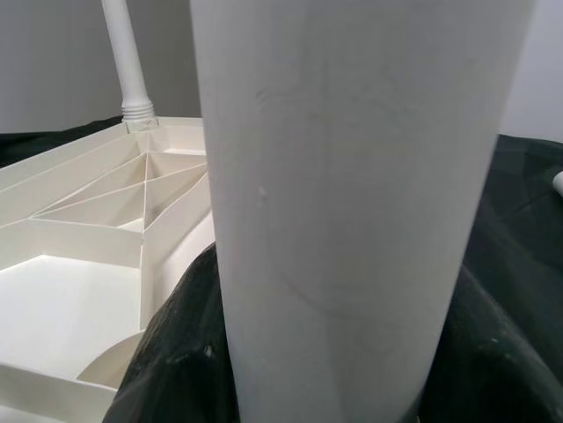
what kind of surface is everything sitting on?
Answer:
it looks like a dark, shiny, wrinkled sheet.
Length of the straight line joining point (10,185) and the point at (88,229)? Roughly is fine.
Answer:
Approx. 146 mm
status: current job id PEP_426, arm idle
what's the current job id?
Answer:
PEP_426
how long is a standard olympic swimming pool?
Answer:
50 metres
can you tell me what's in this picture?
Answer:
a big pale tapered cylinder is right up close to the camera, with a white ribbed plastic piece with an upright post behind it on the left and dark, shiny sheeting around them.
